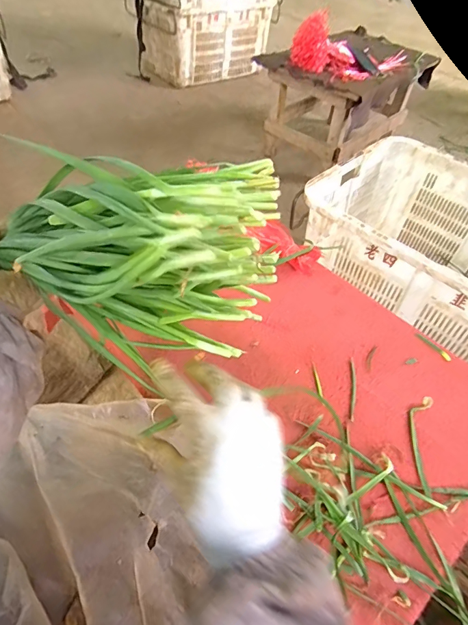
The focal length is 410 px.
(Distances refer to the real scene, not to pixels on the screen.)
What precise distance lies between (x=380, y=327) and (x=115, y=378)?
0.63m

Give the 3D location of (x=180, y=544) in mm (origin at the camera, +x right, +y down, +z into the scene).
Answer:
(-48, 212, 379)

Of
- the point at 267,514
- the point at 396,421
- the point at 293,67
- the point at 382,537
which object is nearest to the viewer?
the point at 267,514

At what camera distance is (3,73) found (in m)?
2.08

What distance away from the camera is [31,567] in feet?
1.20

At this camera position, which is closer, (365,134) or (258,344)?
(258,344)

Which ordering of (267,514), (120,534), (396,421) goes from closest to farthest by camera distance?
1. (267,514)
2. (120,534)
3. (396,421)

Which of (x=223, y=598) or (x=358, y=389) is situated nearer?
(x=223, y=598)

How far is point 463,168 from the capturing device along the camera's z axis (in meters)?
1.14

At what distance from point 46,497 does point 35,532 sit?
3.9 centimetres

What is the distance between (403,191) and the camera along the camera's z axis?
1.28m

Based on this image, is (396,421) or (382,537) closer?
(382,537)

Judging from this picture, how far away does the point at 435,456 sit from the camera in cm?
56.2

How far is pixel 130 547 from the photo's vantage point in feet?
1.15

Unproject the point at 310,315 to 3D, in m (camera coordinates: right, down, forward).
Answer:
(0.135, 0.006, 0.726)

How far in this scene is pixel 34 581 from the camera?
358 millimetres

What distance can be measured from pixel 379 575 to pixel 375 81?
1.58m

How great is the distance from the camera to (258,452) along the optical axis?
0.31 m

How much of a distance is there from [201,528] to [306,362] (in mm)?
410

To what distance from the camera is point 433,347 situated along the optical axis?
0.71 metres

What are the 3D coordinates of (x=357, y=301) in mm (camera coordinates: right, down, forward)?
(233, -21, 779)

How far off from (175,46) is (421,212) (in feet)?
5.79

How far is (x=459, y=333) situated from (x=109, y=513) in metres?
0.79
